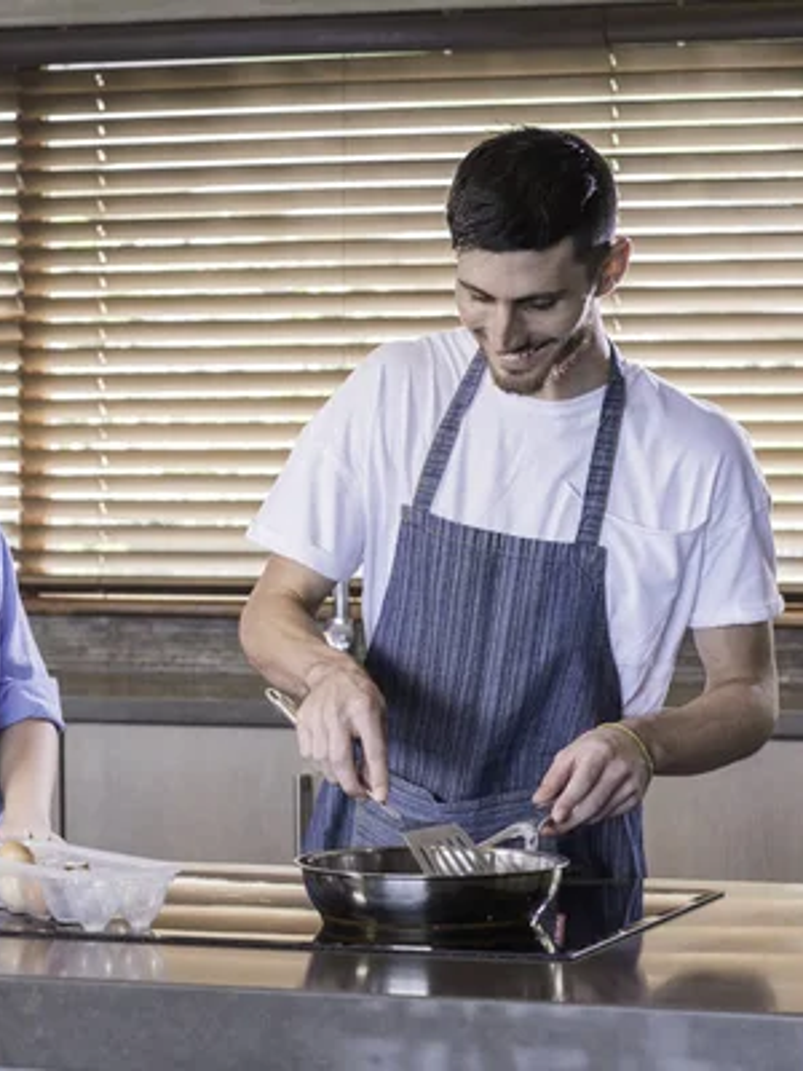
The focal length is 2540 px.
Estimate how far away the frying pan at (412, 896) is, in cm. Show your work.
Edge pixels: (304, 891), (560, 891)
Actual span ≈ 22.1 cm
Apparent span = 560 - 304 = 256 px
Depth = focal length × actual span / apparent span = 2540 × 22.1 / 256 = 219.3 cm
